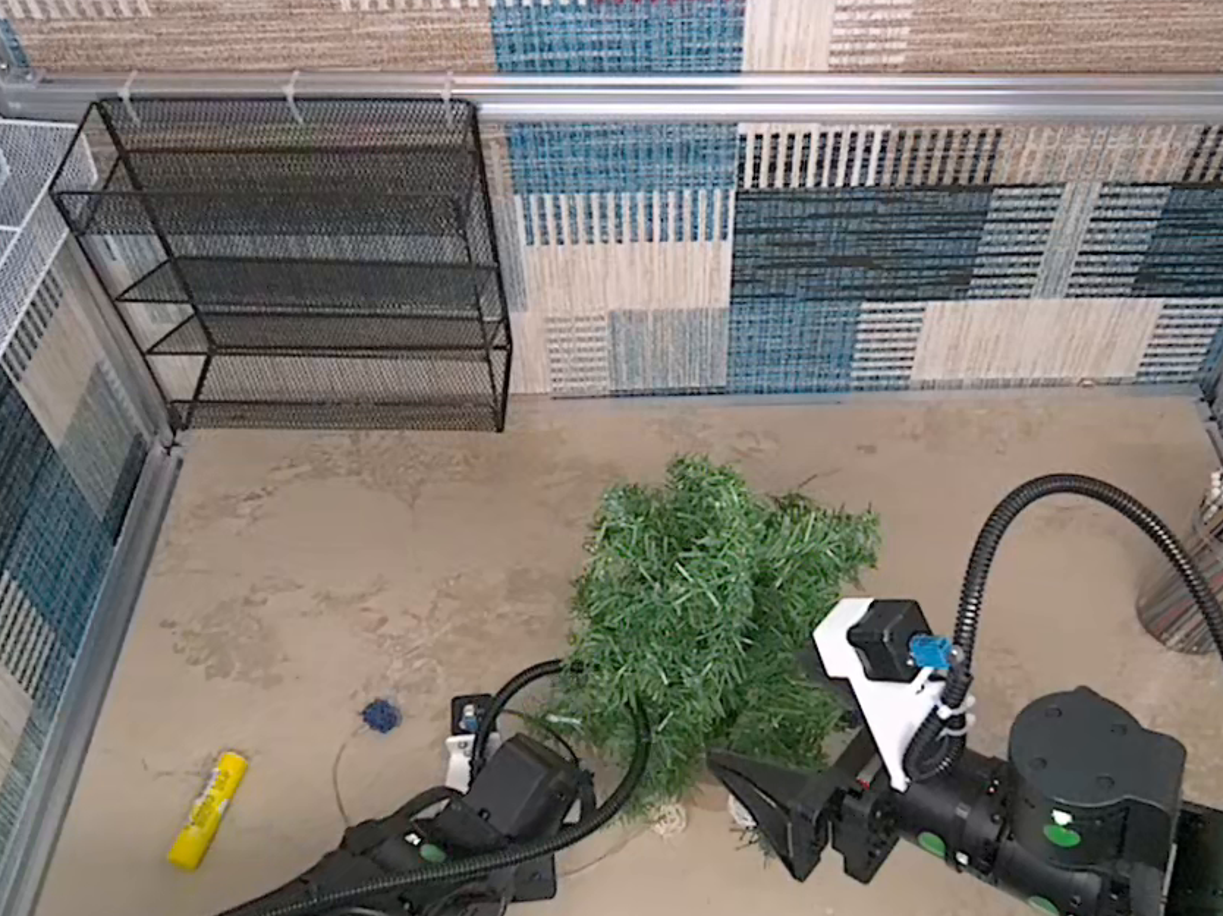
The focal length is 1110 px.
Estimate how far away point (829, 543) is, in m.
0.709
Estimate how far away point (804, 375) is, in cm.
126.5
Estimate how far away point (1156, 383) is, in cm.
127.1
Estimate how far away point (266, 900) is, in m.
0.554
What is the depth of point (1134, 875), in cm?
47.5
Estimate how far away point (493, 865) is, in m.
0.667
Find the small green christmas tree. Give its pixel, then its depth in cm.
(701, 589), 64.1 cm
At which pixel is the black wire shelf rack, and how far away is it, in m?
(272, 263), 1.131 m
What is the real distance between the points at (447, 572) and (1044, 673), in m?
0.571
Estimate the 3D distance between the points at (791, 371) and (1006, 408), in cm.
24.1
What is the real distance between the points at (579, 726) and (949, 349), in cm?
65.0
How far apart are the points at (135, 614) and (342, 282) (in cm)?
38.6
